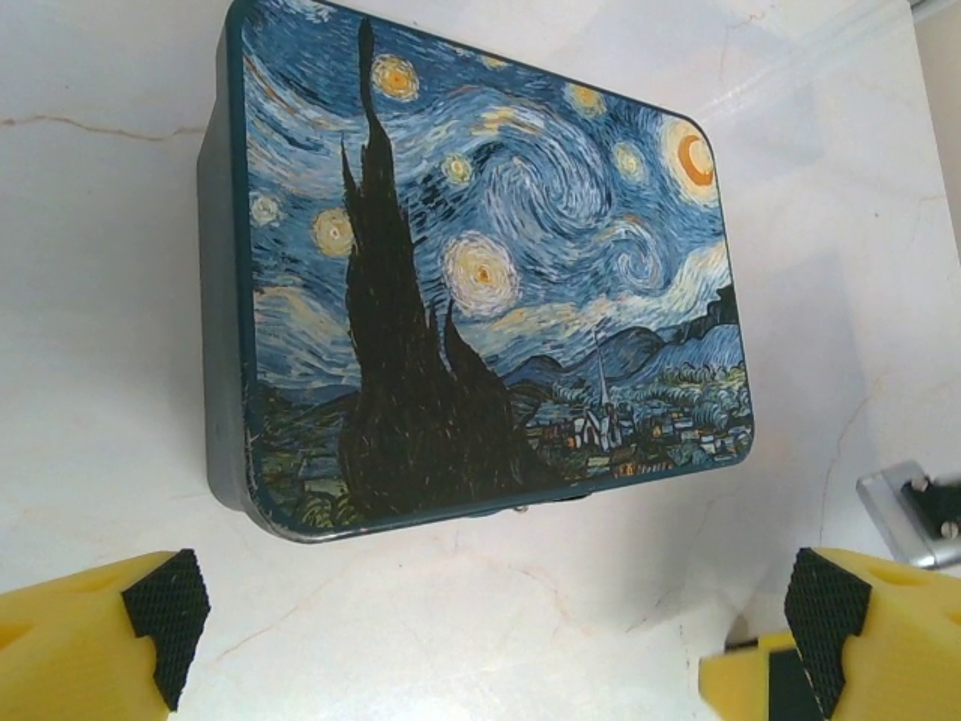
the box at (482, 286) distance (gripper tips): 8 cm
